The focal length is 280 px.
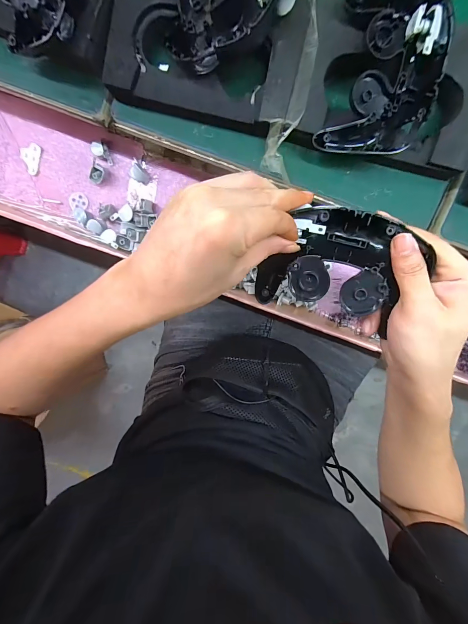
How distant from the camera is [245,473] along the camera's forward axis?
0.942 ft

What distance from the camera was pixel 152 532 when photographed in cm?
20.2

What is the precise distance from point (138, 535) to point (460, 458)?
1.449 metres

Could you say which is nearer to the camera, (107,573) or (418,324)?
(107,573)

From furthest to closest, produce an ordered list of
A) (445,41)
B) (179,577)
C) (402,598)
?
(445,41)
(402,598)
(179,577)

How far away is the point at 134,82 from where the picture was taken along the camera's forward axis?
0.984ft

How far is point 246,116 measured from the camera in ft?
0.983

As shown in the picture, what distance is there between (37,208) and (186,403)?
384mm

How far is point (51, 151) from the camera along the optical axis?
0.436 m

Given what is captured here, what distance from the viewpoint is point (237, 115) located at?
301mm

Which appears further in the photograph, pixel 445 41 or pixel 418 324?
pixel 445 41

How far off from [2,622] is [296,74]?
1.523 ft

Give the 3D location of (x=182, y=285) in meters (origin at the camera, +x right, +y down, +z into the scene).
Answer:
(-0.035, -0.019, 0.196)

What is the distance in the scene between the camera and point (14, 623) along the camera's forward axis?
146mm

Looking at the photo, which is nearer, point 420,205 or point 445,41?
point 445,41

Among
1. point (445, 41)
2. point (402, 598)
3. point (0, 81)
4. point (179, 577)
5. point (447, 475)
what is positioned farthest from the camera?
point (0, 81)

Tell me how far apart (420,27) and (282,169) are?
162mm

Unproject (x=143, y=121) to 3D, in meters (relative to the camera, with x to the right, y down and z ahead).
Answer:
(-0.106, -0.223, 0.333)

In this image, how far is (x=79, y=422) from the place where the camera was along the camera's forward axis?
1287 mm

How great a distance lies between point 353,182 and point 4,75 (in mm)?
433

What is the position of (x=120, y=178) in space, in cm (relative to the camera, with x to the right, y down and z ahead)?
(-17.6, -20.7, 44.0)

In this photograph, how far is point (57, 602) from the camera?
0.156 m

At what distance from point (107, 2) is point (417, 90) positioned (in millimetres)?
333
